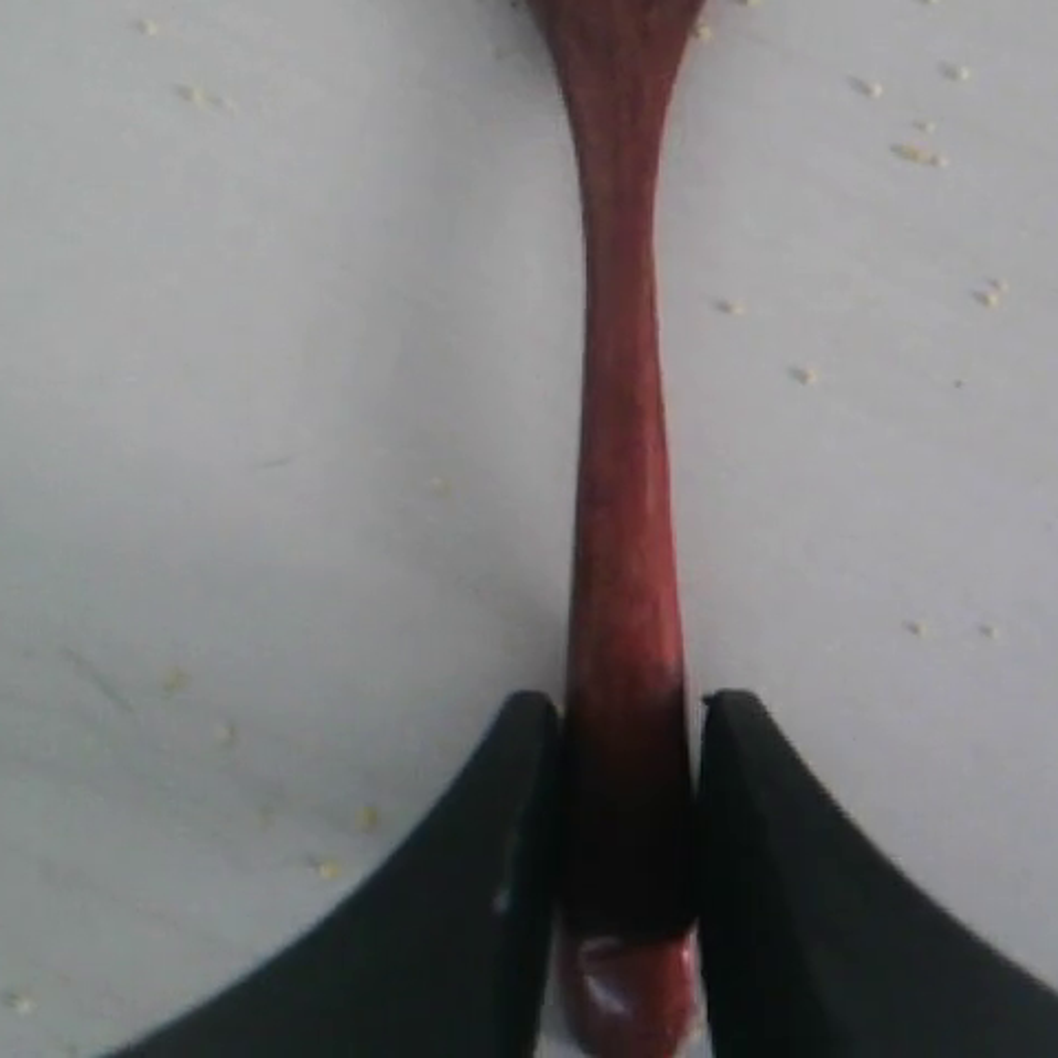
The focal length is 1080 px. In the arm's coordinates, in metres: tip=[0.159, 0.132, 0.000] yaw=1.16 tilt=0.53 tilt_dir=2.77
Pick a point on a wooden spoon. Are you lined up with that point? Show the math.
Wooden spoon: pixel (629, 847)
Where the gripper would land: (631, 771)
Offset right in the image: about 0.001 m
Offset up in the image: about -0.006 m
Image right, in the arm's axes = (cos(yaw), sin(yaw)) = (cos(1.16), sin(1.16)) = (0.399, 0.917)
Image up, in the arm's axes = (-sin(yaw), cos(yaw)) = (-0.917, 0.399)
Move = offset right * image right + offset up * image up = 0.001 * (0.399, 0.917) + (-0.006) * (-0.917, 0.399) = (0.006, -0.001) m
New position = tip + move = (0.159, 0.132) + (0.006, -0.001) = (0.165, 0.131) m
Distance to move = sqrt(0.006^2 + (-0.001)^2) = 0.006 m
Lined up (within 0.02 m)? 0.006 < 0.02, so yes
